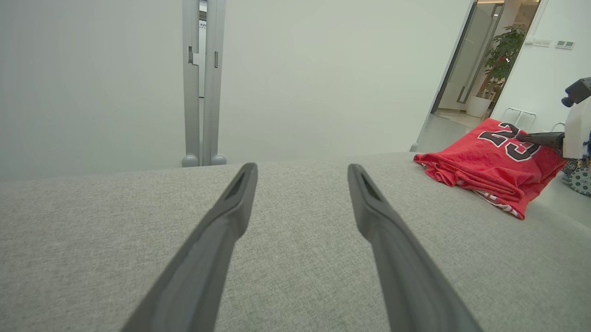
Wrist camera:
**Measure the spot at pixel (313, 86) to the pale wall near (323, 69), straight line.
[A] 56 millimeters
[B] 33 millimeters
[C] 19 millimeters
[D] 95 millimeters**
A

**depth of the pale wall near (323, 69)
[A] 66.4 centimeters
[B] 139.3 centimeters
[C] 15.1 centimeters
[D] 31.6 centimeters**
A

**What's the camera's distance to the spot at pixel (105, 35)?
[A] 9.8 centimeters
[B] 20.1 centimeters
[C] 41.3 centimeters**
C

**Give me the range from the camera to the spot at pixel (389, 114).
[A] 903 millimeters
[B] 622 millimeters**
A

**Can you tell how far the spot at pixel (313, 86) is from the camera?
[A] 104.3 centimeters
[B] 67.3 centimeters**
B

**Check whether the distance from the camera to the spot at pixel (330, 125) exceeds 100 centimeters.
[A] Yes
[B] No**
B

